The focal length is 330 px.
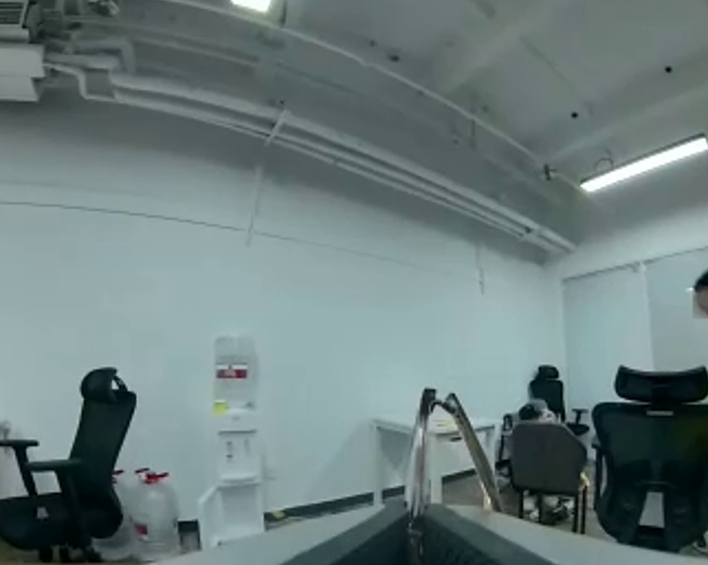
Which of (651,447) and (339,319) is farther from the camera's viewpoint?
(339,319)

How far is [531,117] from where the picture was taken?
296.2 centimetres

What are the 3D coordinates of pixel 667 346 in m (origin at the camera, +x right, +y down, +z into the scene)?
(3.114, 0.526, 2.424)

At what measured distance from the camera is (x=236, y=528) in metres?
1.690

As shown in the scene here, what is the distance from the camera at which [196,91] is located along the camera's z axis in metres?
1.889

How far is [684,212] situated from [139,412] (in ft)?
16.282

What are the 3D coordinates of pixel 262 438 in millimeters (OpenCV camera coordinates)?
(-638, 1020, 2073)

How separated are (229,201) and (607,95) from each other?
11.053 feet

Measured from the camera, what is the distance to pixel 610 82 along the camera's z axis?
89.89 inches

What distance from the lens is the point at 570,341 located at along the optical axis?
3475 mm

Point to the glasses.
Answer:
[421, 458]

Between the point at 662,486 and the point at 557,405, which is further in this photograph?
the point at 557,405

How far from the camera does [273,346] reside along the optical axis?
2286 mm

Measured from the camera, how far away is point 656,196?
108.87 inches

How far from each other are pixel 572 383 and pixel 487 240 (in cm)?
203.0

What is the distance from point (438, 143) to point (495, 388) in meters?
2.564

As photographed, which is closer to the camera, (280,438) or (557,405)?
(280,438)

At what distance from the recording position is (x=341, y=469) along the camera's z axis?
7.347 feet
